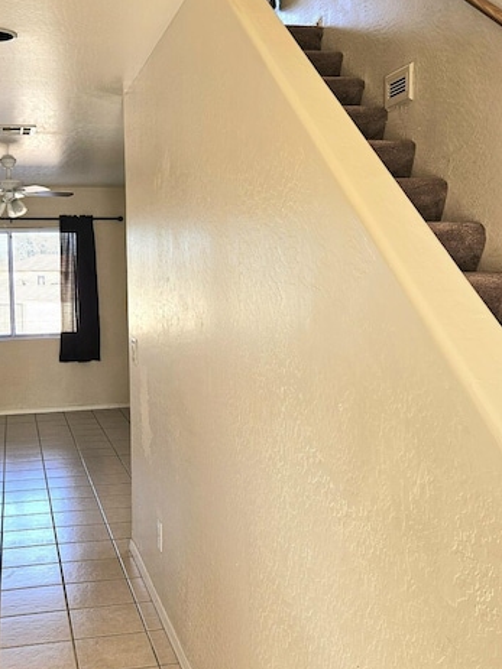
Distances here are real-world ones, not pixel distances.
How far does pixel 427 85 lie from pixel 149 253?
132 cm

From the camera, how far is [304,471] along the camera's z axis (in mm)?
1639

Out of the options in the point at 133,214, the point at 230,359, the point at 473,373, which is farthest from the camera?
the point at 133,214

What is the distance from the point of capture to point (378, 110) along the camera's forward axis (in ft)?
10.7

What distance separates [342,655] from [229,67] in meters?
1.45

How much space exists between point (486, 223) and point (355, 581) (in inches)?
65.7

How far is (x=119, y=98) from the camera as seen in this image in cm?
381

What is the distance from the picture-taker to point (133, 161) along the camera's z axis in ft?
11.5

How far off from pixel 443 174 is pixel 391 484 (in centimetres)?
194

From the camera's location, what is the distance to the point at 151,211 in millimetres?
3149

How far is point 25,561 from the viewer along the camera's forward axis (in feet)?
12.8

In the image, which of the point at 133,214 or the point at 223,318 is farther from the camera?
the point at 133,214

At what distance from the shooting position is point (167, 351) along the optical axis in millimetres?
2988

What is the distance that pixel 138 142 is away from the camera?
134 inches

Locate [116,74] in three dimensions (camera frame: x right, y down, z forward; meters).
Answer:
(-0.61, -1.18, 3.32)

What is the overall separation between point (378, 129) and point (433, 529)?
2.43 meters

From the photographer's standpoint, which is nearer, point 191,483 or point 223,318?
point 223,318

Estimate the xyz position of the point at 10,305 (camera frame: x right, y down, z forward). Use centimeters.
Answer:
(-256, -31, 779)

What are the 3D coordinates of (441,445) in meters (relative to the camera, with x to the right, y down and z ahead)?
(0.27, 0.16, 1.12)

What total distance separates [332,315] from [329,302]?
0.09 feet

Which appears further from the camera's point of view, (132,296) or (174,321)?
(132,296)

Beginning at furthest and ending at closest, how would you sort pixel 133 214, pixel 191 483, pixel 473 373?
pixel 133 214 > pixel 191 483 > pixel 473 373

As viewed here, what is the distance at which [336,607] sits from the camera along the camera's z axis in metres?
1.49
